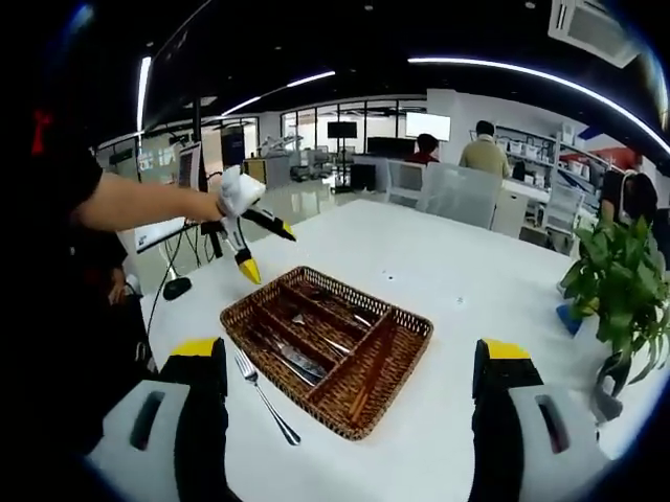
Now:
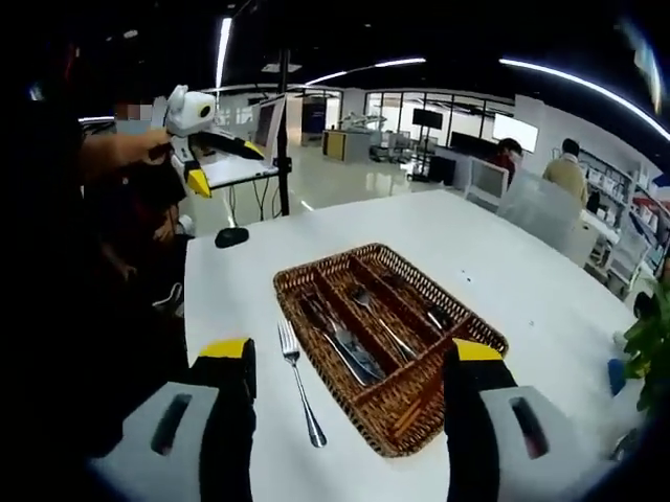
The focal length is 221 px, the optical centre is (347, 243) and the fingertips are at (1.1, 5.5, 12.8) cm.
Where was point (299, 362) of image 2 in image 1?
[258, 381]
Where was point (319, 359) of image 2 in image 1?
[273, 374]
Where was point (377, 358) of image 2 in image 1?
[319, 362]
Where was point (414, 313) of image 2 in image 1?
[340, 318]
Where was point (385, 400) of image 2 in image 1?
[336, 394]
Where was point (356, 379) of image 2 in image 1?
[307, 382]
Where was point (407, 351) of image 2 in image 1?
[343, 351]
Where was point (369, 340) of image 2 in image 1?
[307, 349]
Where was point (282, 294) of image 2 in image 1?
[230, 328]
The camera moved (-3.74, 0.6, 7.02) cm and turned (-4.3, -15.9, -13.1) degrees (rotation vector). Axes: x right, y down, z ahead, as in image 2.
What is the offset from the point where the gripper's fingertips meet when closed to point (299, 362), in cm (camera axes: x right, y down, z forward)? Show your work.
In image 1: (258, 381)
Lens distortion: too large to triangulate
Depth: about 28.8 cm
Right of the camera: about -7.2 cm
Down from the camera: about 17.7 cm
Offset = (right, down, depth) - fingertips = (-7.2, 17.7, 28.8) - (1.1, 5.5, 12.8) = (-8.3, 12.2, 16.0) cm
Between the fingers? no
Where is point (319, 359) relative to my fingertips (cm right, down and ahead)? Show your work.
In image 1: (273, 374)
Lens distortion: too large to triangulate
Depth: about 25.2 cm
Right of the camera: about -3.6 cm
Down from the camera: about 14.7 cm
Offset = (right, down, depth) - fingertips = (-3.6, 14.7, 25.2) - (1.1, 5.5, 12.8) = (-4.7, 9.2, 12.4) cm
Between the fingers? no
